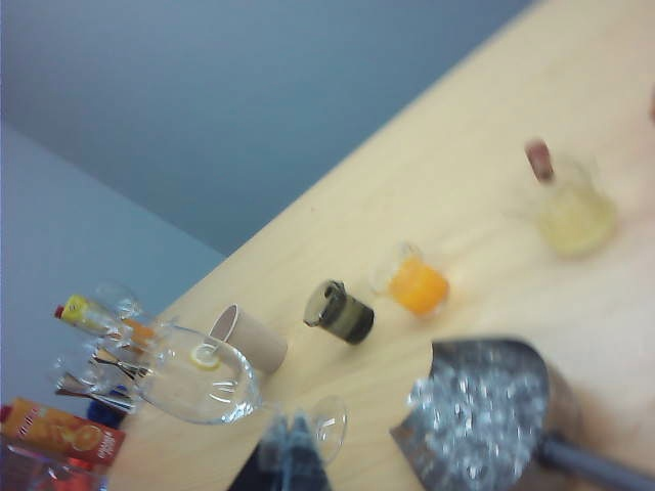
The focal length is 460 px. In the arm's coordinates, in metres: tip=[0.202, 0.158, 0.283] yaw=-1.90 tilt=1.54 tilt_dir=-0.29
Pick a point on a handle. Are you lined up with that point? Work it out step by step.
Handle: at (560, 454)
Where the gripper would land, going straight down: below the image
Offset right in the image ~ -0.026 m
Offset up in the image ~ 0.085 m
Image right, in the arm's axes = (cos(yaw), sin(yaw)) = (cos(-1.90), sin(-1.90)) = (-0.323, -0.946)
Image up, in the arm's axes = (-sin(yaw), cos(yaw)) = (0.946, -0.323)
Move = offset right * image right + offset up * image up = -0.026 * (-0.323, -0.946) + 0.085 * (0.946, -0.323) = (0.089, -0.003) m
Target = tip + move = (0.202, 0.158) + (0.089, -0.003) = (0.291, 0.155) m
Distance to move = sqrt(0.089**2 + (-0.003)**2) = 0.089 m
Lined up (within 0.02 m)? 0.089 >= 0.02, so no
